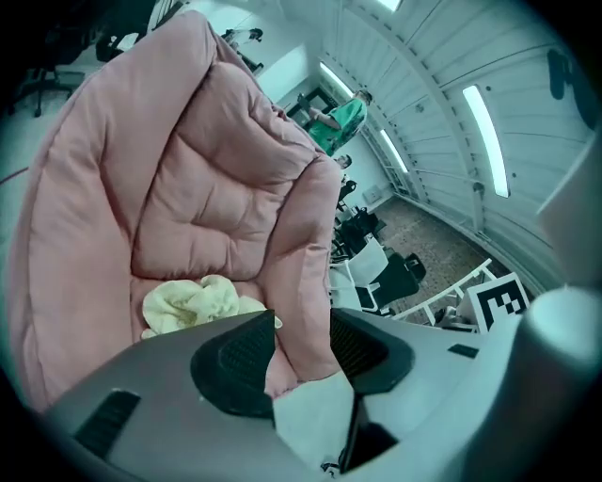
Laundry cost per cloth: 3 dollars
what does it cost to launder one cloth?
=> 3 dollars
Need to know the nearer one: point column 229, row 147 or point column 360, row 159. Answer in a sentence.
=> In the comparison between point column 229, row 147 and point column 360, row 159, the closer to the camera is point column 229, row 147.
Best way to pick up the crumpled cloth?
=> Pinch a raised fold and lift gently.
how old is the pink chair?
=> Can't tell from the photo.
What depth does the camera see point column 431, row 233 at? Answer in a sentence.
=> In this image, the depth of point column 431, row 233 is roughly 2.47 meters.
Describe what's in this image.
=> A fisheye view past a gripper's two dark fingers shows a pink padded chair with a pale yellow cloth on it, in a room with people, other furniture and strip lights behind.
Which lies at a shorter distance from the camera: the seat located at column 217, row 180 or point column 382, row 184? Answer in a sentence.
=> Of the seat located at column 217, row 180 and point column 382, row 184, the one in front from the camera's view is the seat located at column 217, row 180.
